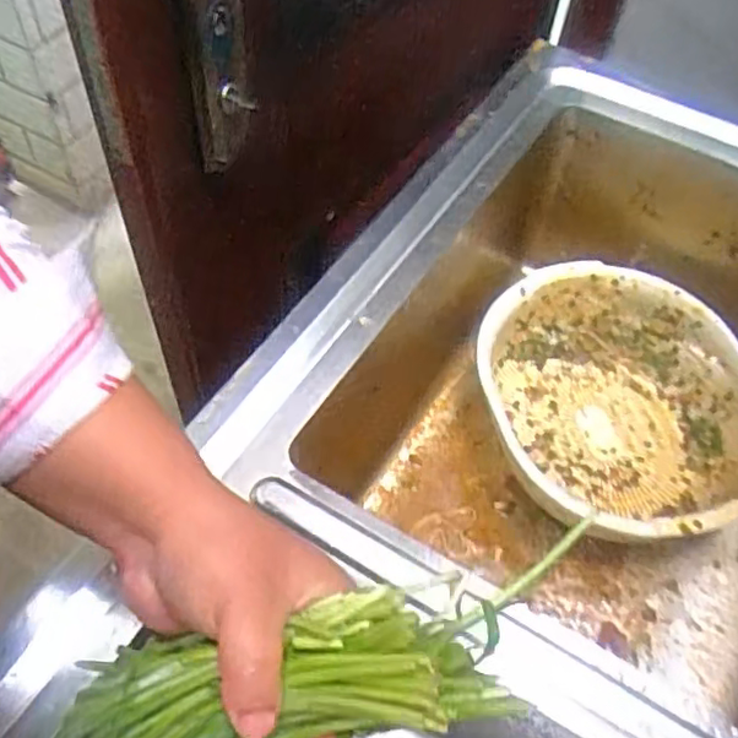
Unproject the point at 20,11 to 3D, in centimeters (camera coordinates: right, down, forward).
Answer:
(-57.7, -59.2, 124.3)

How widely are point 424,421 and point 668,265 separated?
33.1 centimetres

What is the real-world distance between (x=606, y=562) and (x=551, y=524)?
65mm

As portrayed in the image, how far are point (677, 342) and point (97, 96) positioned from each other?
2.114 feet

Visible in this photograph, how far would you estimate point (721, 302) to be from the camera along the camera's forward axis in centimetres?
82.5

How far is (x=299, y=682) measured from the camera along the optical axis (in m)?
0.287

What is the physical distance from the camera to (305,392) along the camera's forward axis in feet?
1.811

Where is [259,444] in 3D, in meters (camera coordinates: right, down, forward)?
(-0.078, 0.053, 0.524)

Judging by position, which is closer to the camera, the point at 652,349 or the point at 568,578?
the point at 568,578

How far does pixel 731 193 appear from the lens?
0.714m

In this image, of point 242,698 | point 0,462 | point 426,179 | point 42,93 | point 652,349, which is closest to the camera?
point 242,698

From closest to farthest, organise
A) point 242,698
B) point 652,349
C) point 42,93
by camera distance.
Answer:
point 242,698, point 652,349, point 42,93

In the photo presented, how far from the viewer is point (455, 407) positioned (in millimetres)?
835

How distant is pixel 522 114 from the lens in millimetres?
731

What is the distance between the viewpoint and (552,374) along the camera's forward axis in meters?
0.845

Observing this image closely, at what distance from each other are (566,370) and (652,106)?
11.52 inches

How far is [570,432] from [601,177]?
0.907 ft

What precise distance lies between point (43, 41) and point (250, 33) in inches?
37.96

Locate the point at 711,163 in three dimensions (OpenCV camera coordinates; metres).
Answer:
(0.326, -0.195, 0.697)

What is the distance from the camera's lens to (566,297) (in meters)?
0.839

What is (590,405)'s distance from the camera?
2.681ft

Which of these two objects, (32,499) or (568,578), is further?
(568,578)

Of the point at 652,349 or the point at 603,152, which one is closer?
the point at 603,152
